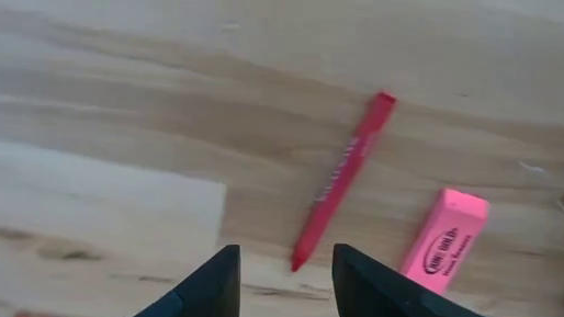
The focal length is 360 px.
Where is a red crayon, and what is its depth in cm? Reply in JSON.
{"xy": [342, 180], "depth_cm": 15.7}
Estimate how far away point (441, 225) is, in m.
0.160
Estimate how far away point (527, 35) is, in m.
0.134
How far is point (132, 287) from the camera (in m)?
0.183
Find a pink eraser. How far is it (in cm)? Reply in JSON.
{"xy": [444, 233], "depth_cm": 16.2}
